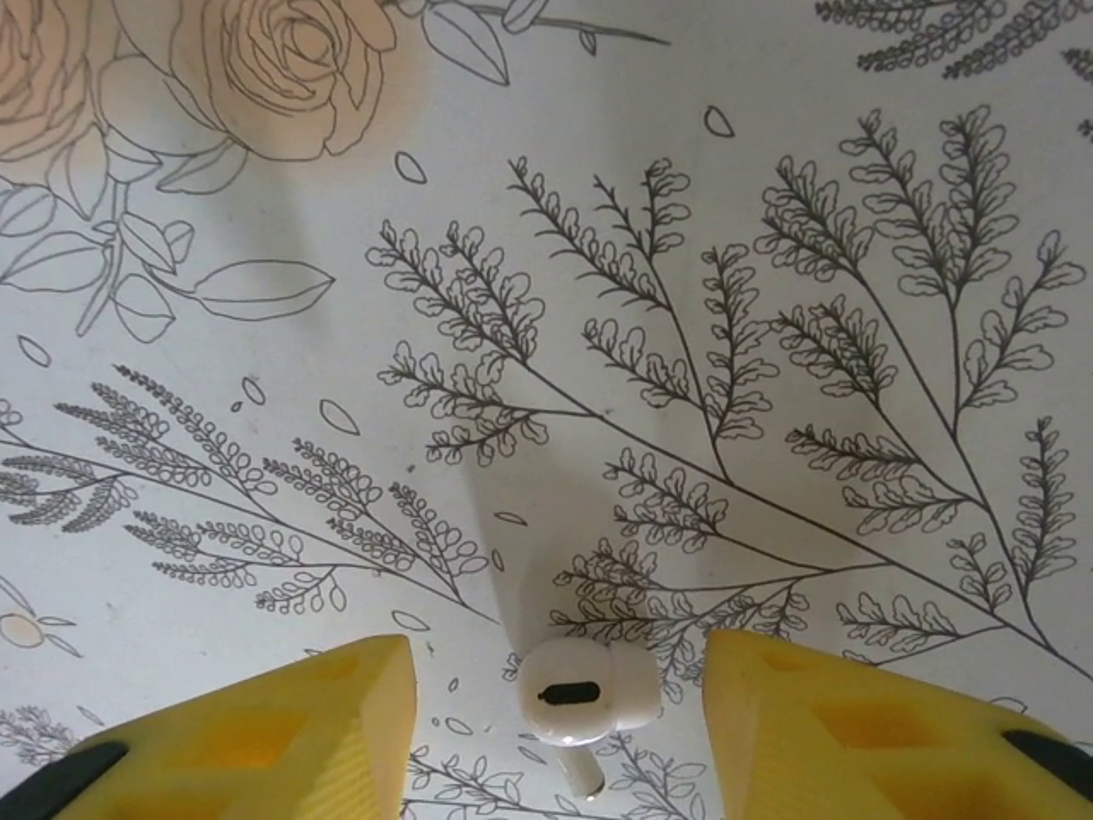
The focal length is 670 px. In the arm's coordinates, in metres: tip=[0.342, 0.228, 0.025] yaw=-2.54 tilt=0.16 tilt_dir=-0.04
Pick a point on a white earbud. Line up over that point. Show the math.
White earbud: at (586, 691)
Going straight down, the gripper lands at: (568, 607)
Offset right in the image ≈ 0.004 m
Offset up in the image ≈ -0.010 m
Image right, in the arm's axes = (cos(yaw), sin(yaw)) = (cos(-2.54), sin(-2.54)) = (-0.824, -0.566)
Image up, in the arm's axes = (-sin(yaw), cos(yaw)) = (0.566, -0.824)
Move = offset right × image right + offset up × image up = 0.004 × (-0.824, -0.566) + (-0.010) × (0.566, -0.824) = (-0.009, 0.006) m
New position = tip + move = (0.342, 0.228) + (-0.009, 0.006) = (0.333, 0.234) m
Length of the move = √((-0.009)² + 0.006²) = 0.011 m
Lined up before the move (within 0.02 m)? 0.011 < 0.02, so yes
